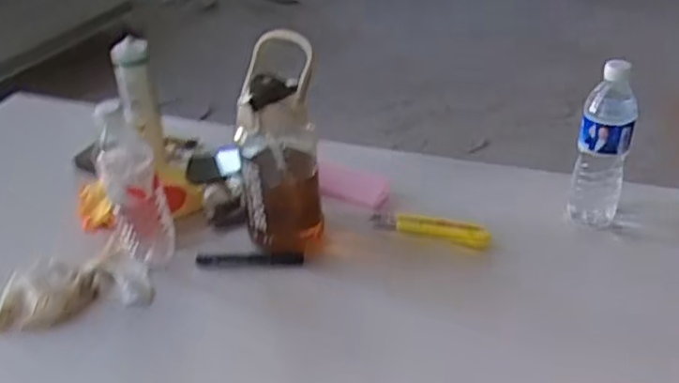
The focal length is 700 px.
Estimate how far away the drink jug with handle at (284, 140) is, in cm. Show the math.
Edge pixels: (269, 30), (284, 252)
Actual span ≈ 29.0 cm
Span in the image = √((284 - 269)² + (252 - 30)²) = 223 px
Depth = focal length × actual span / span in the image = 700 × 29.0 / 223 = 91.0 cm
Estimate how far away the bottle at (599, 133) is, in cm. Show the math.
Edge pixels: (622, 59), (586, 224)
Actual span ≈ 22.6 cm
Span in the image = √((622 - 586)² + (224 - 59)²) = 169 px
Depth = focal length × actual span / span in the image = 700 × 22.6 / 169 = 93.6 cm
